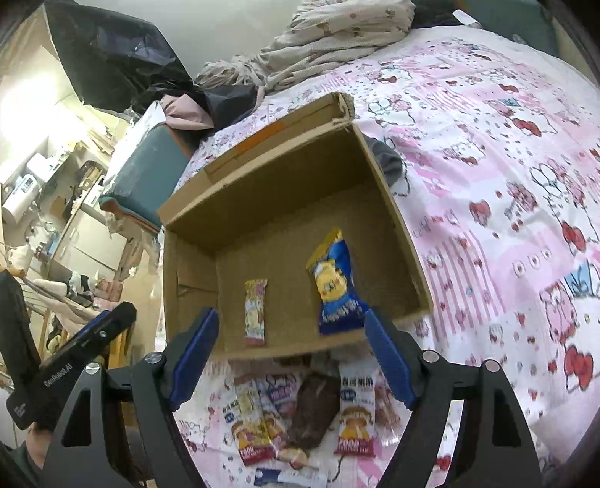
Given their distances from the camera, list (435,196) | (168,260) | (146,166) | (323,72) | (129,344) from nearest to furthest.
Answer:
(435,196)
(168,260)
(146,166)
(323,72)
(129,344)

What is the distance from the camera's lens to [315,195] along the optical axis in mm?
302

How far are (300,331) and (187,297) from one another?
16.2cm

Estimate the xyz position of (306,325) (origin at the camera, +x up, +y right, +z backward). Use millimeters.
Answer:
(-96, 8, -269)

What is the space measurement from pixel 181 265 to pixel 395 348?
0.304 meters

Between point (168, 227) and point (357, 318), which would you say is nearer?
point (357, 318)

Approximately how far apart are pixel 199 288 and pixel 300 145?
0.242 meters

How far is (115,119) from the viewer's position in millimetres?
2198

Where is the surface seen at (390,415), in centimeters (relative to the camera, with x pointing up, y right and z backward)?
(-16.7, 9.1, -17.3)

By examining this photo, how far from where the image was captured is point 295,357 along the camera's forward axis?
0.244 m

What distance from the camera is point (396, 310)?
227 millimetres

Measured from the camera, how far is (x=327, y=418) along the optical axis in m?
0.193

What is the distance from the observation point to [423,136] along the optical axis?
31.0 centimetres

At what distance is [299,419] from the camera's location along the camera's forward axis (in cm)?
20.0

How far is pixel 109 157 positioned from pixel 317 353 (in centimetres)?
335.8

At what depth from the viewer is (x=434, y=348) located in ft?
0.621

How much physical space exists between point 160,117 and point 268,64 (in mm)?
525

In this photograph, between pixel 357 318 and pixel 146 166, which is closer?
pixel 357 318

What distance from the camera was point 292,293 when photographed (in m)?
0.292

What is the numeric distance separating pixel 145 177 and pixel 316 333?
0.666 metres

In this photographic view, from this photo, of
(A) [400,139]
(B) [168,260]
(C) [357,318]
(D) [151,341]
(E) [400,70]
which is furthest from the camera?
(D) [151,341]

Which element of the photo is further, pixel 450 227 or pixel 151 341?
pixel 151 341

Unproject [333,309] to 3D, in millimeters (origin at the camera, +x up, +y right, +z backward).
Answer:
(-65, 33, -226)
